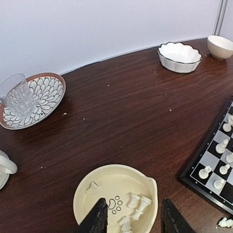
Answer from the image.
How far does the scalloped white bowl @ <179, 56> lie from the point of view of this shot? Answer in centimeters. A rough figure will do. 50
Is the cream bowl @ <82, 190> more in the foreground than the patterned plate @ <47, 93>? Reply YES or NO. YES
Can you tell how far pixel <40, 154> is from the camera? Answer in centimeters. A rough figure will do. 32
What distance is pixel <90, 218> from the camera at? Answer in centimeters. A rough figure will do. 7
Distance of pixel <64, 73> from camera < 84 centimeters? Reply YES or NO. YES
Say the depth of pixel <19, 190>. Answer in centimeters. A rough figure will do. 27
